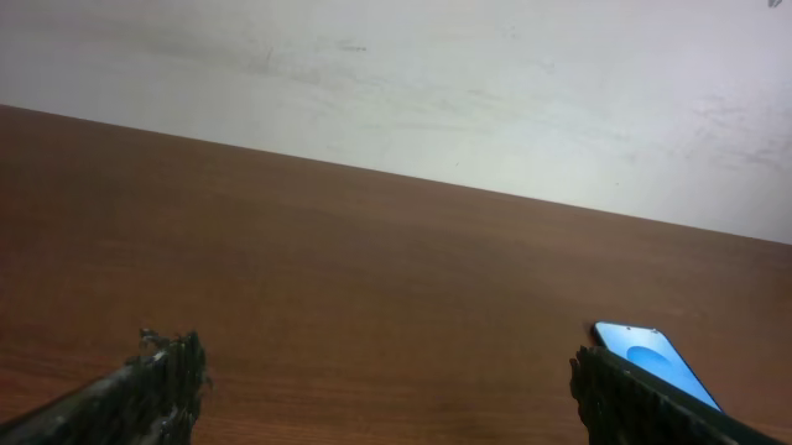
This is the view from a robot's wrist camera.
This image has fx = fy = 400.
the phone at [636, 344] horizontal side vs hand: right
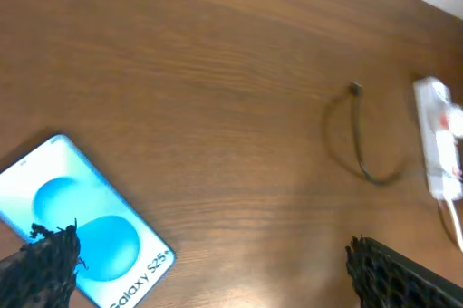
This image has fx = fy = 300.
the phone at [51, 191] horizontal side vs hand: left
